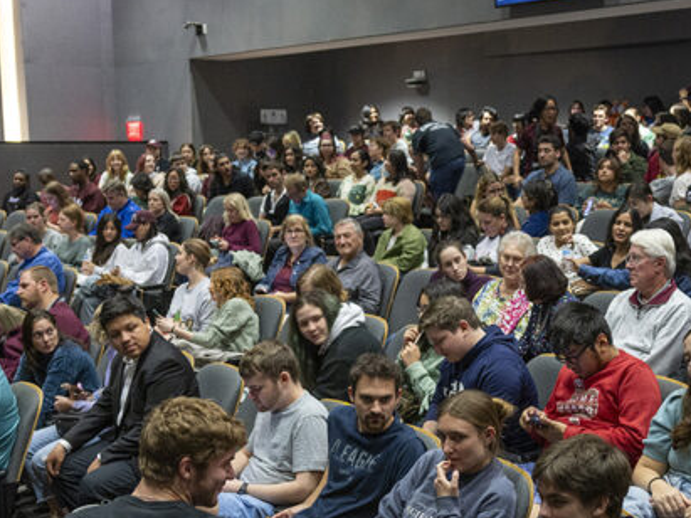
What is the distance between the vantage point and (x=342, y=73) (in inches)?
634

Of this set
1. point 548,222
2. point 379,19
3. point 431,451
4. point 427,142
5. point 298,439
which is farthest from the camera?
point 379,19

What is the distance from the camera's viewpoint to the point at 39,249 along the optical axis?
7707 mm

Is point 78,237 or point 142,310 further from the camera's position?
point 78,237

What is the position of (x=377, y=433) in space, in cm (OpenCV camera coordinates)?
(10, 54, 324)

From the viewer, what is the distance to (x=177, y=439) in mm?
2194

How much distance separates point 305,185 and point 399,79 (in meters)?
7.49

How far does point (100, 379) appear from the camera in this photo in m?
5.06

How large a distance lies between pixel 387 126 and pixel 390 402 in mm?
8224

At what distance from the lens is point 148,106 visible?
1524 centimetres

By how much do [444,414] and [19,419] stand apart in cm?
239

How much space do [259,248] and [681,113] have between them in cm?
397

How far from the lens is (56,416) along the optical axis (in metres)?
4.89

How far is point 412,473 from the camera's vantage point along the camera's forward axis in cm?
294

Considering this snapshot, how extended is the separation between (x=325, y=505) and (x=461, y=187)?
5.81 metres

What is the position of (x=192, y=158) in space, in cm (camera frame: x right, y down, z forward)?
(-163, -108, 1179)

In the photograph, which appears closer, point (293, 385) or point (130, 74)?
point (293, 385)

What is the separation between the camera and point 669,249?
390 cm

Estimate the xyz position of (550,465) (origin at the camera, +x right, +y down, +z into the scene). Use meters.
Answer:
(0.41, 0.42, 2.07)

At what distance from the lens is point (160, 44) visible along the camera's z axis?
1493 cm

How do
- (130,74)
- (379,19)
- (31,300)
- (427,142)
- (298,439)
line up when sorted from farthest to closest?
(130,74) > (379,19) > (427,142) > (31,300) > (298,439)

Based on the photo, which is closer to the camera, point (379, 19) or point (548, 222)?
point (548, 222)

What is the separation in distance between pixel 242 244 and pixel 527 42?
21.6 feet
